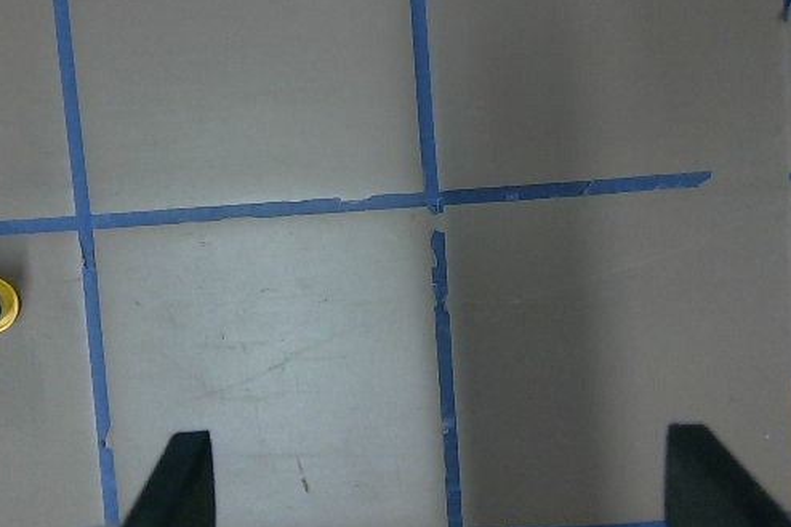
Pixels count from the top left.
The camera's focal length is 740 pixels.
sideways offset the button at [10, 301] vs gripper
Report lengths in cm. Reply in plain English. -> I need to move sideways to line up with the button at [10, 301], and the move is 26.7 cm to the left.
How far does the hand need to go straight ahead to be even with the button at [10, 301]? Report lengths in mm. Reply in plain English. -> Looking down the gripper's axis, the fingertips are behind the button at [10, 301] by 343 mm.
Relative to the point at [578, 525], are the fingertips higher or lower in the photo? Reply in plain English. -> In the photo, the fingertips appear higher than the point at [578, 525].
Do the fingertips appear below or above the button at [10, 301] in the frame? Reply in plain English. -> In the frame, the fingertips are below the button at [10, 301].
